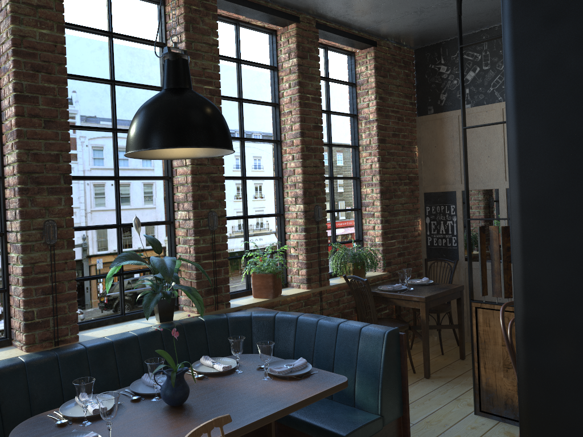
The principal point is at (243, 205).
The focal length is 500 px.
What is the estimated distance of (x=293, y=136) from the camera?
454 centimetres

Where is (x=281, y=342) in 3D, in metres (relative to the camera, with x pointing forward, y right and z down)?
(3.45, 0.26, 0.94)

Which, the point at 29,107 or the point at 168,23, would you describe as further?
the point at 168,23

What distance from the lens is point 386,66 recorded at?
5442 millimetres

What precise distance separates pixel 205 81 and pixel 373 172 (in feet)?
7.76

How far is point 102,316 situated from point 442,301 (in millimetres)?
3012

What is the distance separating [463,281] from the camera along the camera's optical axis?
546cm

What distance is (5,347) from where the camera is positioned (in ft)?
9.84

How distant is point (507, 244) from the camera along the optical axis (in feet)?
11.4

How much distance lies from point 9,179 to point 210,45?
178cm

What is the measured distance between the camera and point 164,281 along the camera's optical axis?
3.56m

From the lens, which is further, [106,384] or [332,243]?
[332,243]

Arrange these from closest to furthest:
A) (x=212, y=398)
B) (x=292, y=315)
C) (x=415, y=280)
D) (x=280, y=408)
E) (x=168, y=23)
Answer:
(x=280, y=408) → (x=212, y=398) → (x=292, y=315) → (x=168, y=23) → (x=415, y=280)

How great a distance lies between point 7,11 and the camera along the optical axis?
9.47ft

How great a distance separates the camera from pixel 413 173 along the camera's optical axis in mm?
5727

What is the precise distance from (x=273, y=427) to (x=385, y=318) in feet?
8.32

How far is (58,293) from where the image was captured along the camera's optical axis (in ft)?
9.84

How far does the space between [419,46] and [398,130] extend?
3.42 ft

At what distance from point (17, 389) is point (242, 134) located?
263cm

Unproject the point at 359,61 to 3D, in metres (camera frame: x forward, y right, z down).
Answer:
(5.44, 1.25, -1.56)

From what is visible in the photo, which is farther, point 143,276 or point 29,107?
point 143,276

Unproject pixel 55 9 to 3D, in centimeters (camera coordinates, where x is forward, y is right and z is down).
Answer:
(303, -114, -119)

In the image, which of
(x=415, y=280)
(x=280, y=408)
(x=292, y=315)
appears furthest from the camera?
(x=415, y=280)
